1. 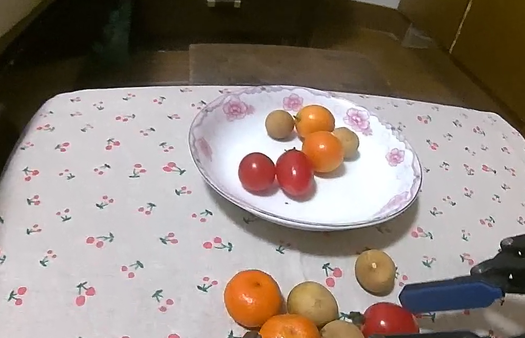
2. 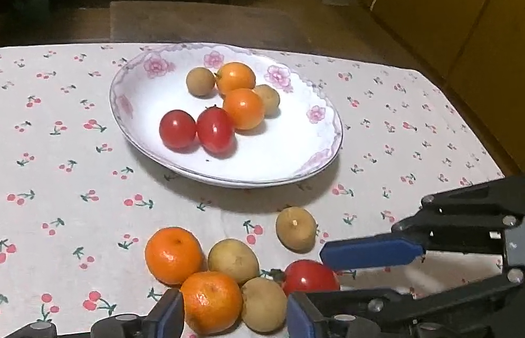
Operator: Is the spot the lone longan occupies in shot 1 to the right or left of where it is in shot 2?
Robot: right
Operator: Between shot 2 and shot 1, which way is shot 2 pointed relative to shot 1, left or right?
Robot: right
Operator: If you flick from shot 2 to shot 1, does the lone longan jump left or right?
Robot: right
